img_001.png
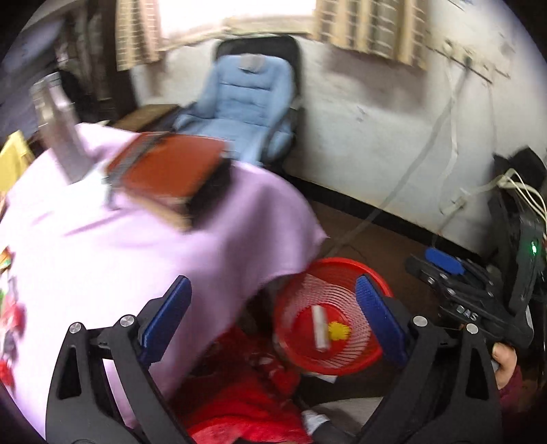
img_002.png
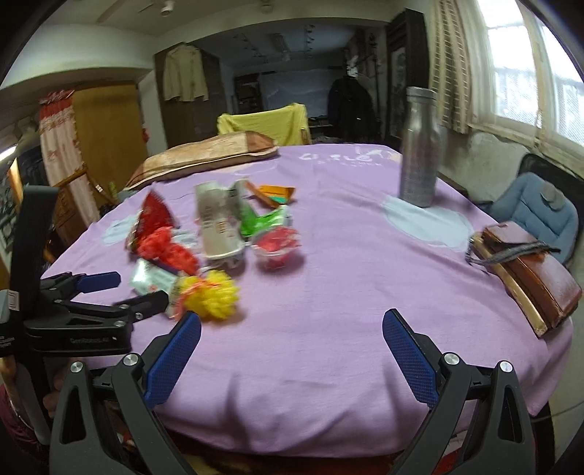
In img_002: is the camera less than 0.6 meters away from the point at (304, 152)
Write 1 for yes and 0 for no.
0
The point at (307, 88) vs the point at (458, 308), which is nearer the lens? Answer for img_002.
The point at (458, 308) is closer.
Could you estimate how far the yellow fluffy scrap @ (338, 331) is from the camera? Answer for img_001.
Approximately 0.392 meters.
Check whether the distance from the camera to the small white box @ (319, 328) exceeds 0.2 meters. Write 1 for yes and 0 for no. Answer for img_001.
1
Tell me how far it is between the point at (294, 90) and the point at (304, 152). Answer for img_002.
Straight line: 4.586 meters.
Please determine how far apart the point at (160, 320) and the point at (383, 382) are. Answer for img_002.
Best guess: 0.206 meters.
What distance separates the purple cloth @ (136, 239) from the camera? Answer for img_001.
0.157 meters or so.
